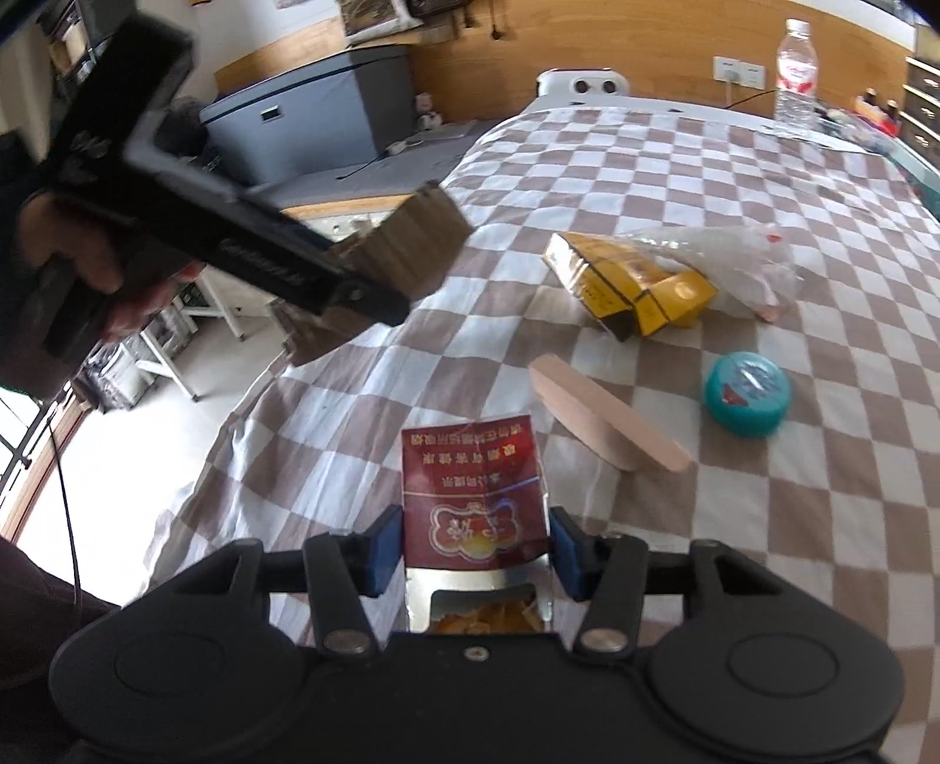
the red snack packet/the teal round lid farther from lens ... The teal round lid
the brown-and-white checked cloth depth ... 6 inches
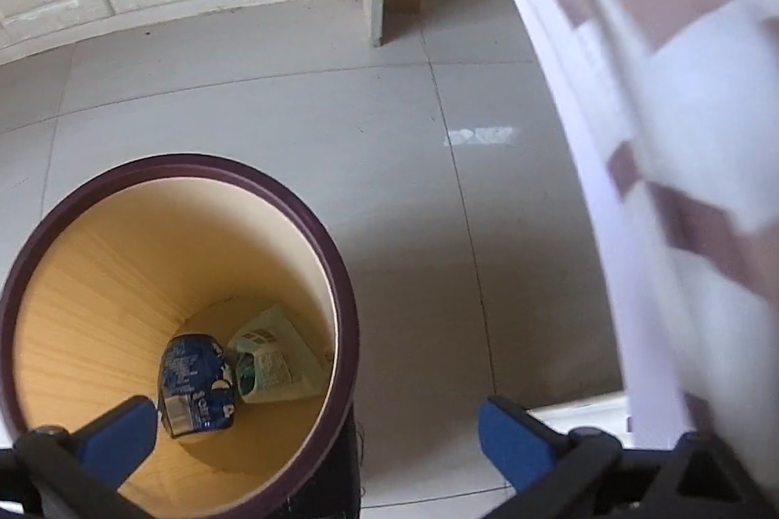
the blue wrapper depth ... 19 inches
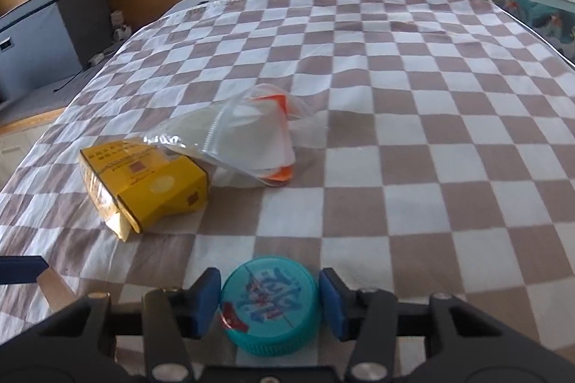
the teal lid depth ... 5 inches
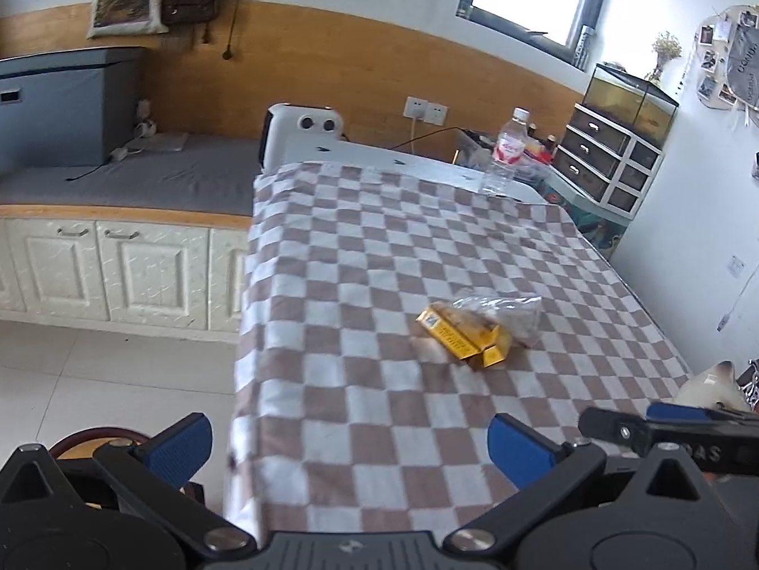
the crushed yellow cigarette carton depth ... 16 inches
